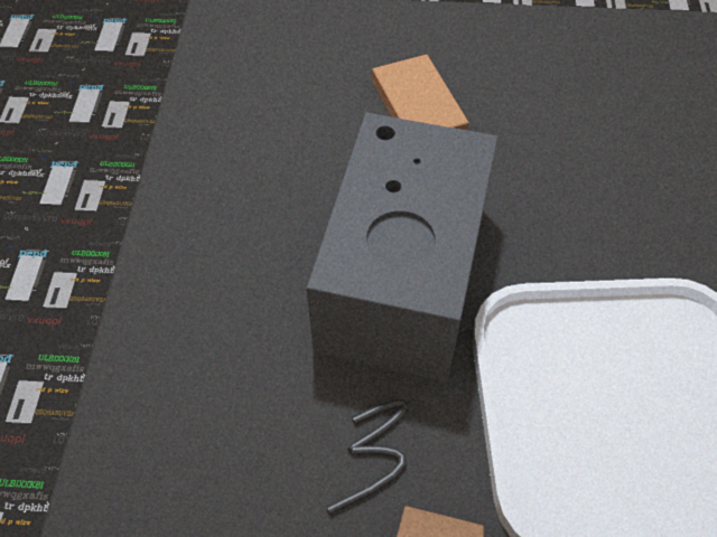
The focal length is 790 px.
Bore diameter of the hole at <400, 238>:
4 cm
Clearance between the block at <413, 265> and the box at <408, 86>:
4 cm
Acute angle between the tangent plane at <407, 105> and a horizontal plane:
0°
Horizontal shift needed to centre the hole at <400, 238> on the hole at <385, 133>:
8 cm
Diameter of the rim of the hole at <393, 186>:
1 cm
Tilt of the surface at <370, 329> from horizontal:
90°
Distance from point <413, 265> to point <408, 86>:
21 cm
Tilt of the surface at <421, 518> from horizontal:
52°
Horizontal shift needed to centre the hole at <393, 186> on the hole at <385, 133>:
4 cm
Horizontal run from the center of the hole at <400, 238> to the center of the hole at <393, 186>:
4 cm
